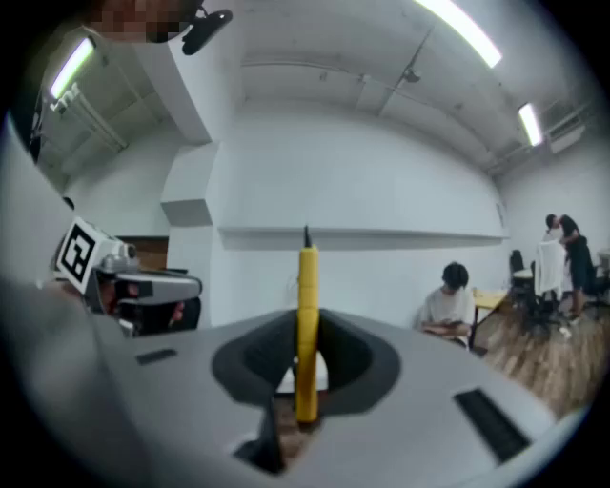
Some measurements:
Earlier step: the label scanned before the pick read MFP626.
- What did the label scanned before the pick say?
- The label read MFP626.
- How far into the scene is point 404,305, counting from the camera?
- about 45.6in
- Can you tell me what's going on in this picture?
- A fisheye view from a gripper shows a slim upright object held in its jaws, in a white-walled room with people in the background.
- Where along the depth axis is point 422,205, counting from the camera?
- about 47.3in
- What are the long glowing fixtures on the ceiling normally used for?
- Lighting the room
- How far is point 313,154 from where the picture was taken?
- about 44.3in
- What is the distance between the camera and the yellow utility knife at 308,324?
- about 3.8in
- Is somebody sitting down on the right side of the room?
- Yes, someone is seated.
